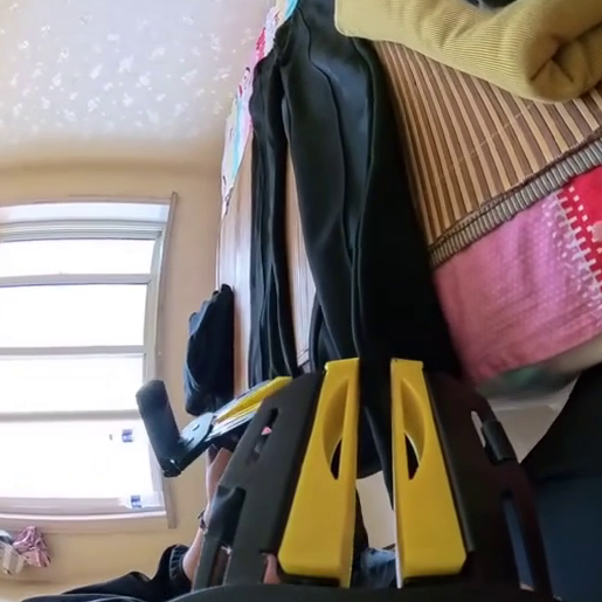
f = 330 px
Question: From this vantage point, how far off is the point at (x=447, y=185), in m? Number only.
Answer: 0.184

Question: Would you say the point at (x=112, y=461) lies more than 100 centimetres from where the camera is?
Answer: yes

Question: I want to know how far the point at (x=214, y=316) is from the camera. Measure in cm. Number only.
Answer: 102.4

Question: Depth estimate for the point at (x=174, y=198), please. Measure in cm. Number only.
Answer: 216.5

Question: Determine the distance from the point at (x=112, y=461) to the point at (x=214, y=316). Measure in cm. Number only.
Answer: 133.0

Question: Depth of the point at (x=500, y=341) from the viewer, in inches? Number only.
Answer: 6.1

